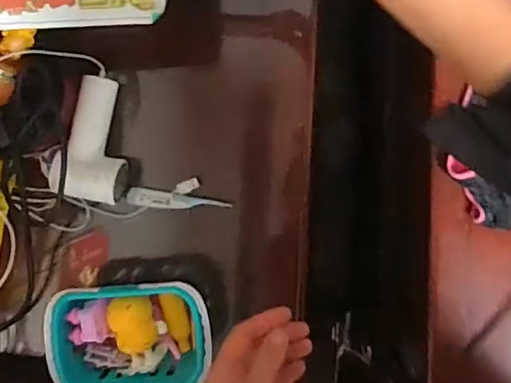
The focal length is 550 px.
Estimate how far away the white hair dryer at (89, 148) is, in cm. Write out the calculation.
Edges: (115, 81), (72, 199)
Physical span ~ 15.7 cm
Apparent span = sqrt((115 - 72)**2 + (199 - 81)**2) = 126 px
Depth = focal length * physical span / apparent span = 550 * 15.7 / 126 = 68.5 cm
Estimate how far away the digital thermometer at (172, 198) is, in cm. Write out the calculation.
Edges: (125, 196), (231, 206)
Physical span ~ 13.2 cm
Apparent span = sqrt((231 - 125)**2 + (206 - 196)**2) = 106 px
Depth = focal length * physical span / apparent span = 550 * 13.2 / 106 = 68.5 cm
